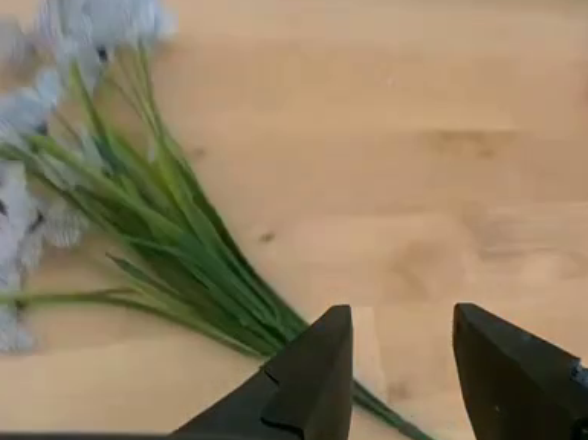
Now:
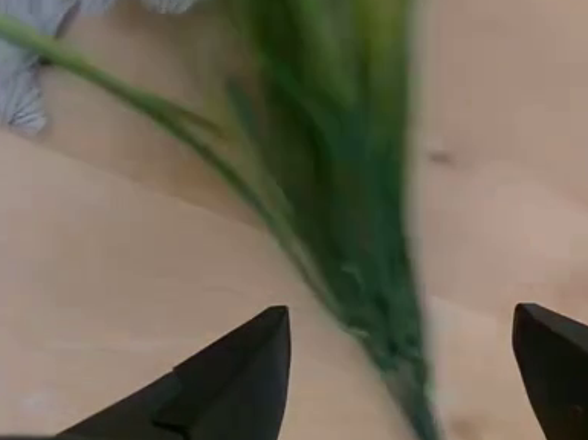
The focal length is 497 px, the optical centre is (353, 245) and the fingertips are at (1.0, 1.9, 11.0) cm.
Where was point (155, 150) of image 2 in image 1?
[104, 321]
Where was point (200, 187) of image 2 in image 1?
[143, 328]
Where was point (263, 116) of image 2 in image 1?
[151, 269]
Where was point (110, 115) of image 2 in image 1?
[68, 314]
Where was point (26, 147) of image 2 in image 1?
[31, 357]
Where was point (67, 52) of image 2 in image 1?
[29, 292]
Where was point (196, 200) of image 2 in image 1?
[143, 337]
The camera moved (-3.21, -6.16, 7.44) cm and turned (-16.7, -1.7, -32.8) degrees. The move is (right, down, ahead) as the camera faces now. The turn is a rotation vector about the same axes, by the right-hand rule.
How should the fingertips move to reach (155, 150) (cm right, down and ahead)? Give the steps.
In image 1: (104, 321)
Lens distortion: small
Without the rotation = (104, 321) rotated by (16.7, 1.7, 32.8) degrees = (152, 36)
Disparity in y = 36 - 150 = -114 px
Pixels from centre = 36 - 245 = -209 px
Depth = (focal length * move down - pixels from centre * move ahead) / disparity = (497 * (-6.16) - (-209) * 7.44) / (-114) = (-3061.52 - (-1554.96)) / (-114) = -1506.56 / (-114) = 13.2 cm
Right of the camera = (x - centre x) * depth / focal length = (155 - 353) * 13.2 / 497 = -5.3 cm
Down from the camera = (y - centre y) * depth / focal length = (150 - 245) * 13.2 / 497 = -2.5 cm
From the fingertips = (right, down, depth) - fingertips = (-5.3, -2.5, 13.2) - (1.0, 1.9, 11.0) = (-6.3, -4.4, 2.2) cm
Between the fingers? no
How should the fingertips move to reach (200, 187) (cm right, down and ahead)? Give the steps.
In image 1: (143, 328)
Lens distortion: small
Without the rotation = (143, 328) rotated by (16.7, 1.7, 32.8) degrees = (183, 64)
Disparity in y = 64 - 187 = -123 px
Pixels from centre = 64 - 245 = -181 px
Depth = (focal length * move down - pixels from centre * move ahead) / disparity = (497 * (-6.16) - (-181) * 7.44) / (-123) = (-3061.52 - (-1346.64)) / (-123) = -1714.88 / (-123) = 13.9 cm
Right of the camera = (x - centre x) * depth / focal length = (200 - 353) * 13.9 / 497 = -4.3 cm
Down from the camera = (y - centre y) * depth / focal length = (187 - 245) * 13.9 / 497 = -1.6 cm
From the fingertips = (right, down, depth) - fingertips = (-4.3, -1.6, 13.9) - (1.0, 1.9, 11.0) = (-5.3, -3.5, 2.9) cm
Between the fingers? no
